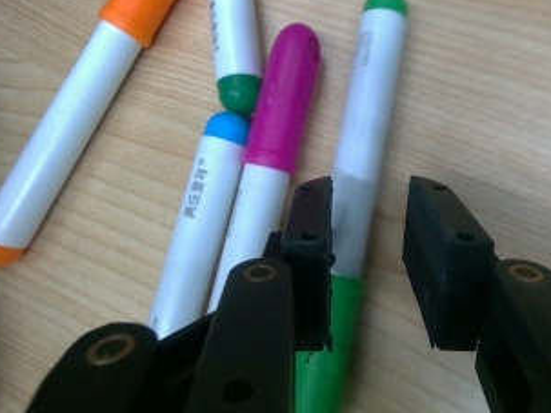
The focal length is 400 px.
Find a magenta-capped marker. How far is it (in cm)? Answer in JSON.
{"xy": [295, 55], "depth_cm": 12.0}
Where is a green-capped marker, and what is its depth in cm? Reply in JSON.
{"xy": [320, 366], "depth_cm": 11.0}
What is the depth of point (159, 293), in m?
0.119
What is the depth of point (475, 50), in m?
0.129
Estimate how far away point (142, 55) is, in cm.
14.3
